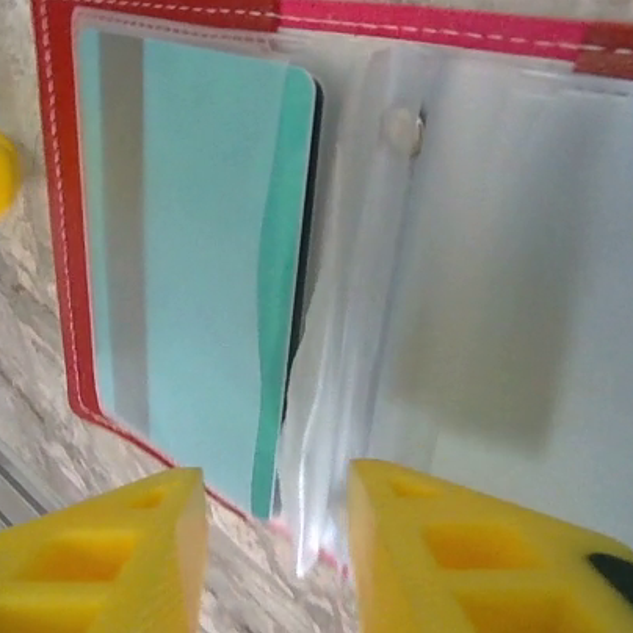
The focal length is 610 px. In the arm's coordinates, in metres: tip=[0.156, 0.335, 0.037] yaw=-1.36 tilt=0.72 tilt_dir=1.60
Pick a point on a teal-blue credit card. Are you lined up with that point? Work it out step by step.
Teal-blue credit card: pixel (196, 135)
Where the gripper would land, going straight down: (355, 429)
Offset right in the image: about -0.029 m
Offset up in the image: about 0.050 m
Image right, in the arm's axes = (cos(yaw), sin(yaw)) = (cos(-1.36), sin(-1.36)) = (0.209, -0.978)
Image up, in the arm's axes = (-sin(yaw), cos(yaw)) = (0.978, 0.209)
Move = offset right * image right + offset up * image up = -0.029 * (0.209, -0.978) + 0.050 * (0.978, 0.209) = (0.043, 0.039) m
Target = tip + move = (0.156, 0.335) + (0.043, 0.039) = (0.199, 0.374) m
Distance to move = sqrt(0.043^2 + 0.039^2) = 0.058 m
Lined up (within 0.02 m)? 0.058 >= 0.02, so no
